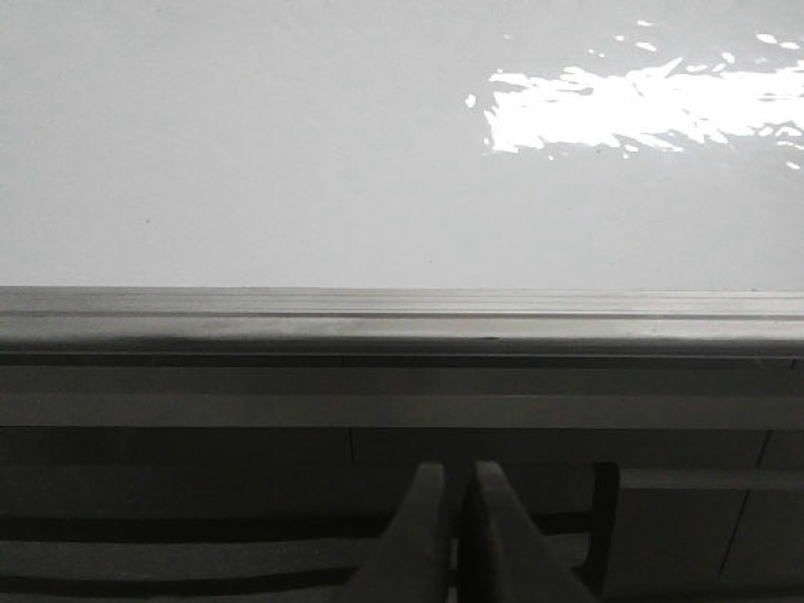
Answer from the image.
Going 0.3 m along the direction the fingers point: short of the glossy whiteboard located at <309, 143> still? No.
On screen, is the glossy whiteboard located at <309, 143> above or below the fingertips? Above.
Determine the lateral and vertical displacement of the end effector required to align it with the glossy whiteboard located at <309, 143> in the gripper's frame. 5.1 cm left, 4.0 cm up.
